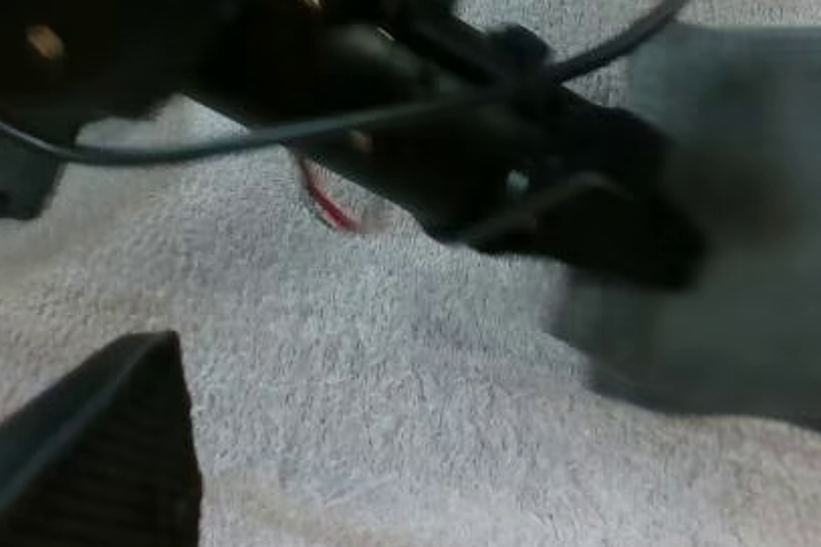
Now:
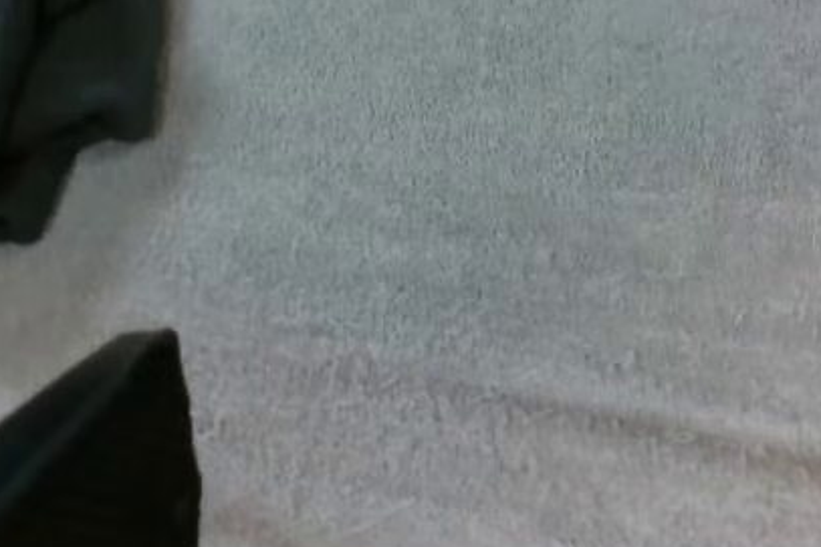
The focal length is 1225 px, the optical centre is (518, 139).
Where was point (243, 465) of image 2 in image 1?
[231, 438]
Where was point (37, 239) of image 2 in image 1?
[36, 216]
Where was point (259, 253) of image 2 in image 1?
[253, 235]
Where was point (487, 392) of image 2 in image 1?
[471, 373]
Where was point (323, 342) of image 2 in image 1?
[314, 321]
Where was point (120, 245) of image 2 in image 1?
[117, 224]
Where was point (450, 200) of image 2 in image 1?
hidden
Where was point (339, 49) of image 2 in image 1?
hidden
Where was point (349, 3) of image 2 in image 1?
out of view
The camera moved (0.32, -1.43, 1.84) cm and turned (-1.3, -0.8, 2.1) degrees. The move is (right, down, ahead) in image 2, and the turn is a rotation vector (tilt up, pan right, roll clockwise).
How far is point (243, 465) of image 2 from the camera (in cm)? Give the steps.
In image 1: (231, 438)
Lens distortion: small
Corrected for the turn = (231, 438) rotated by (1.3, 0.8, -2.1) degrees = (261, 418)
Shift in y = 418 - 465 = -47 px
Pixels from centre = 418 - 139 = 279 px
Depth = (focal length * move down - pixels from centre * move ahead) / shift = (1225 * (-1.43) - 279 * 1.84) / (-47) = (-1751.75 - 513.36) / (-47) = -2265.11 / (-47) = 48.2 cm
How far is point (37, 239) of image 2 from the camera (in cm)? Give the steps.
In image 1: (36, 216)
Lens distortion: small
Corrected for the turn = (36, 216) rotated by (1.3, 0.8, -2.1) degrees = (59, 205)
Shift in y = 205 - 239 = -34 px
Pixels from centre = 205 - 139 = 66 px
Depth = (focal length * move down - pixels from centre * move ahead) / shift = (1225 * (-1.43) - 66 * 1.84) / (-34) = (-1751.75 - 121.44) / (-34) = -1873.19 / (-34) = 55.1 cm
